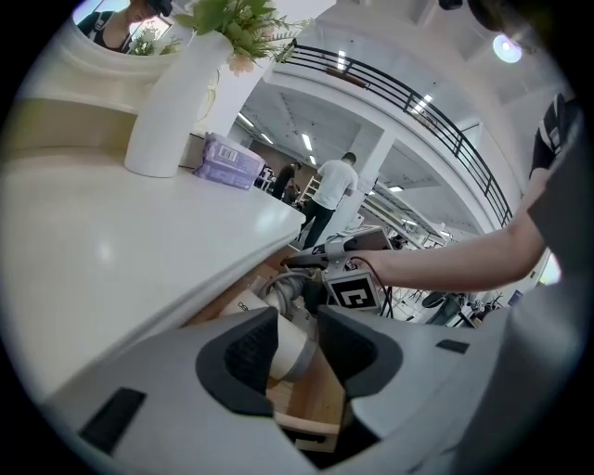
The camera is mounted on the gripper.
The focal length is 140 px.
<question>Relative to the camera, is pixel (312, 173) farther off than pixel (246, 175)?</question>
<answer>Yes</answer>
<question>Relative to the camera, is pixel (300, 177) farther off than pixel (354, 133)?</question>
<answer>Yes</answer>
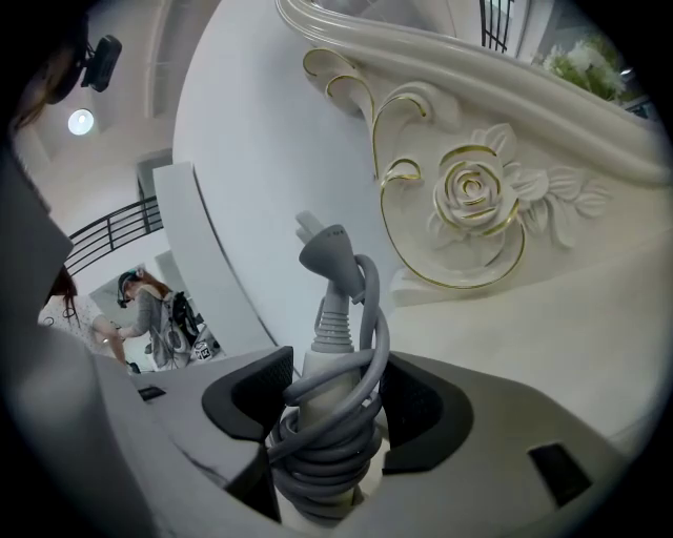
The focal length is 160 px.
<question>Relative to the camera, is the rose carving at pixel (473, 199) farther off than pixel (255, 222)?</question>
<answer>No</answer>
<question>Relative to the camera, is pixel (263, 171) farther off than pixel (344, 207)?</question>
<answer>Yes</answer>
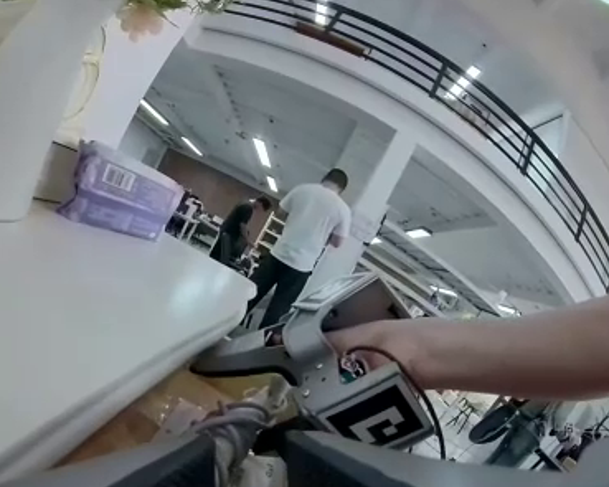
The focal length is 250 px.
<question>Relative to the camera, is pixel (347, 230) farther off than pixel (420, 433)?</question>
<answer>Yes</answer>
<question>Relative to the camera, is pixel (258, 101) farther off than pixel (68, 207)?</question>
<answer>Yes</answer>
